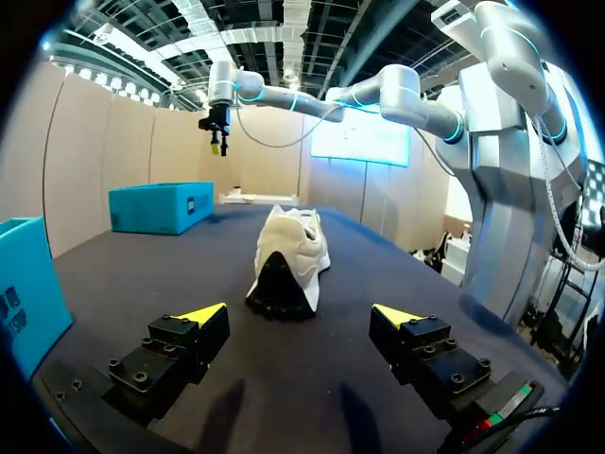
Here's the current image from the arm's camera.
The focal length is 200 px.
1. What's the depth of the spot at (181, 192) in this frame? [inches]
19.6 in.
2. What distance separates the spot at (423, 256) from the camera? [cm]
227.0 cm.
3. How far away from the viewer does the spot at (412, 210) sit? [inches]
94.5 in.
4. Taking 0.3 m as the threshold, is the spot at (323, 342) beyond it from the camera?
No.
